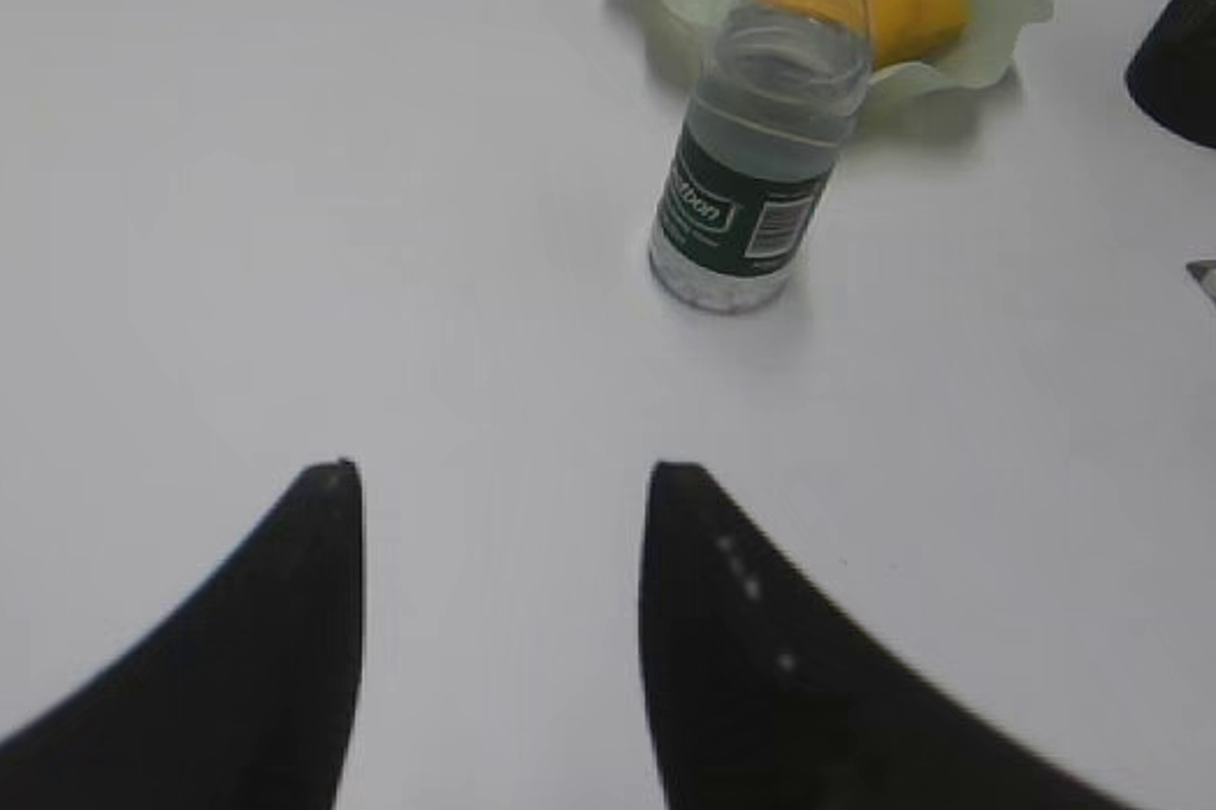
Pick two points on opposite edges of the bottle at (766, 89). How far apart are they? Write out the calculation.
Physical size ~ 5.3 cm
Endpoints: (705, 67), (855, 123)
Apparent size = sqrt((855 - 705)**2 + (123 - 67)**2) = 160 px
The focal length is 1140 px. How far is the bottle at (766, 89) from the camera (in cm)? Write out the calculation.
Distance from the camera = focal length * physical size / apparent size = 1140 * 5.3 / 160 = 37.8 cm
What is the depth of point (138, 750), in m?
0.069
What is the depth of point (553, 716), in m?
0.349
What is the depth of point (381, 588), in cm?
37.1
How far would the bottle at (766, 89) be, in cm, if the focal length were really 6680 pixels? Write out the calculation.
Distance from the camera = focal length * physical size / apparent size = 6680 * 5.3 / 160 = 221.3 cm
